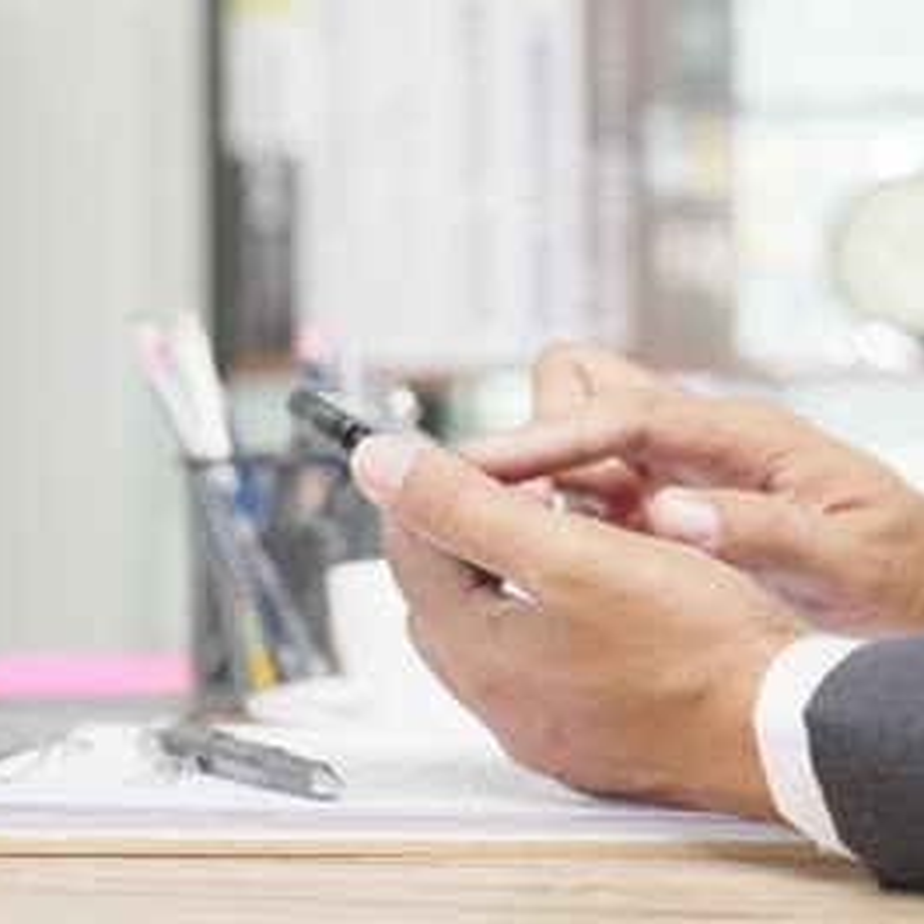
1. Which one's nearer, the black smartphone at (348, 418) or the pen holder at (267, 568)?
The black smartphone.
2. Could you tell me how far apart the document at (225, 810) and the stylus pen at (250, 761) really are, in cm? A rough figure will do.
6cm.
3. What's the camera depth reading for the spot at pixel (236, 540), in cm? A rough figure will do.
145cm.
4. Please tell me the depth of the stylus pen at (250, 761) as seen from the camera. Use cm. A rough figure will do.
107cm.
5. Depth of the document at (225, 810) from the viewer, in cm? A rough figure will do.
102cm.
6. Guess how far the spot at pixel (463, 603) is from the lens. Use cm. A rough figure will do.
103cm.
